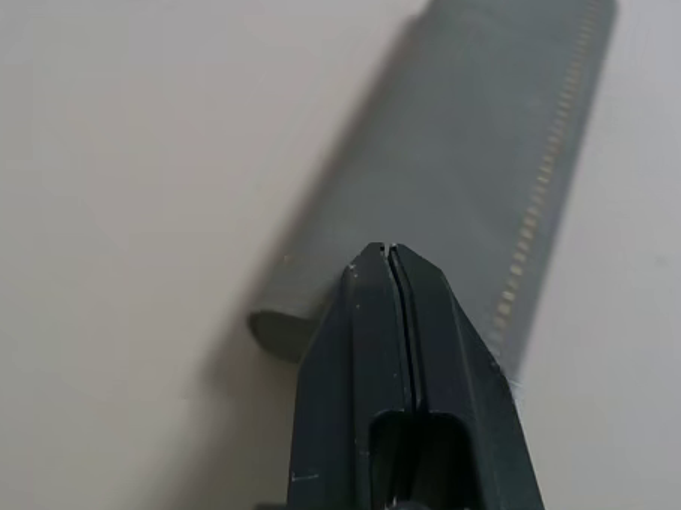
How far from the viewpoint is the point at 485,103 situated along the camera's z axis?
6.65 inches

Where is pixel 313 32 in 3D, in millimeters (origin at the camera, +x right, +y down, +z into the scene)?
(-10, -84, 219)

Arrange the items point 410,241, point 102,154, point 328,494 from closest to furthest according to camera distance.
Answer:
point 328,494, point 410,241, point 102,154

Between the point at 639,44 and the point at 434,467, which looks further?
the point at 639,44

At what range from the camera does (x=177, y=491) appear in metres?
0.14

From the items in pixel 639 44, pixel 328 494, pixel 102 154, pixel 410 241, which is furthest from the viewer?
pixel 639 44

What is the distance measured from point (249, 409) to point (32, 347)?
5.9 centimetres

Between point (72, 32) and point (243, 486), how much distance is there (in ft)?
0.56

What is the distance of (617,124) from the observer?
206 mm

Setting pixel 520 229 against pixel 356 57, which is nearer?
pixel 520 229

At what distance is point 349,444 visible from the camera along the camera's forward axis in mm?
82

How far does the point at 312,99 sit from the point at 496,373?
133 millimetres

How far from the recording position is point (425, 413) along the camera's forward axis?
0.08m

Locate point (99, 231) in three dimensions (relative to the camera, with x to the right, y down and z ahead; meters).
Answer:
(-0.070, -0.007, 0.171)

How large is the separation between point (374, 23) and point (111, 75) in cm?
9.9

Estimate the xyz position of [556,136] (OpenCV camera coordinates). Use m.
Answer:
(0.061, -0.033, 0.166)

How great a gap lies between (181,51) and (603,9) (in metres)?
0.15

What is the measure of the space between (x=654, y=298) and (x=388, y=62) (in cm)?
11.8

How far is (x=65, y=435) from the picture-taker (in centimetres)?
14.2

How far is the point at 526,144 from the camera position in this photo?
16.3 cm

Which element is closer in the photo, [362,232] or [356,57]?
[362,232]

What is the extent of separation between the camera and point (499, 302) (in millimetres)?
138

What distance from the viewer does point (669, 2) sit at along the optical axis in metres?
0.24
